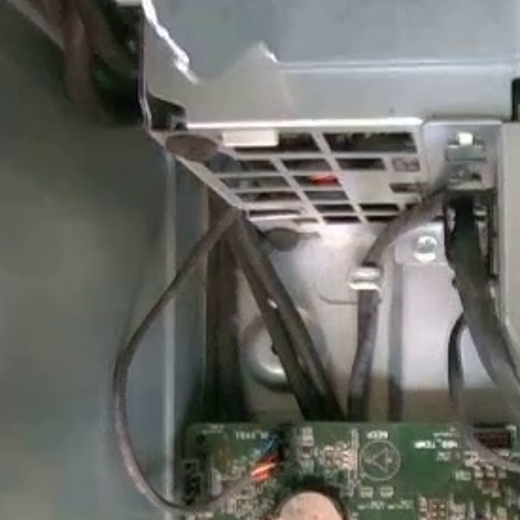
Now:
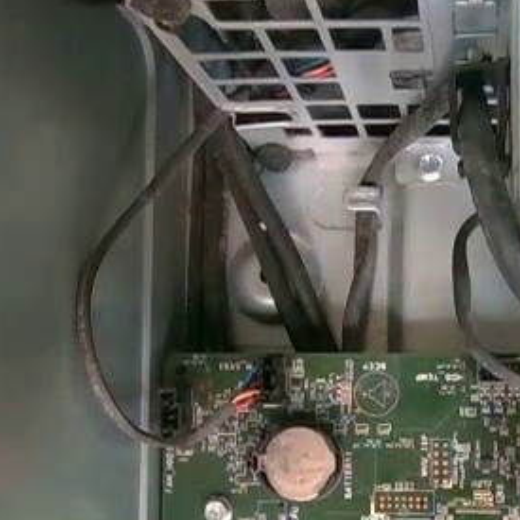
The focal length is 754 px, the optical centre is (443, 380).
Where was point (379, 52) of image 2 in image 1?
[380, 170]
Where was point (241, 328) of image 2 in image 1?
[253, 395]
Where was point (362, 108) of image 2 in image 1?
[363, 205]
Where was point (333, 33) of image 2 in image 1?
[340, 160]
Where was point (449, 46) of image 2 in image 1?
[442, 168]
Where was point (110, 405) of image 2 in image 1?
[141, 482]
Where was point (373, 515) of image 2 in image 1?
out of view
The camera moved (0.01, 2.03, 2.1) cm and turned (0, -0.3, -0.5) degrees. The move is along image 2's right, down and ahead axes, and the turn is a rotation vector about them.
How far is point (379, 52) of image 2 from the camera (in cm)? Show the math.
Same point in image 1: (380, 170)
Lens distortion: small
With the camera's turn undone = (380, 170) rotated by (0, 0.3, 0.5) degrees = (386, 170)
Shift in y = 170 − 52 = 118 px
Pixels from centre = 170 − 380 = -210 px
Depth = (focal length × move down − pixels from centre × move ahead) ÷ shift = (754 × 2.03 − (-210) × 2.1) ÷ 118 = (1530.62 − (-441)) ÷ 118 = 1971.62 ÷ 118 = 16.7 cm
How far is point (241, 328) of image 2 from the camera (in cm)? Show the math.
Same point in image 1: (253, 395)
Lens distortion: small
With the camera's turn undone = (253, 395) rotated by (0, 0.3, 0.5) degrees = (257, 393)
Shift in y = 393 − 328 = 65 px
Pixels from centre = 393 − 380 = 13 px
Depth = (focal length × move down − pixels from centre × move ahead) ÷ shift = (754 × 2.03 − 13 × 2.1) ÷ 65 = (1530.62 − 27.3) ÷ 65 = 1503.32 ÷ 65 = 23.1 cm
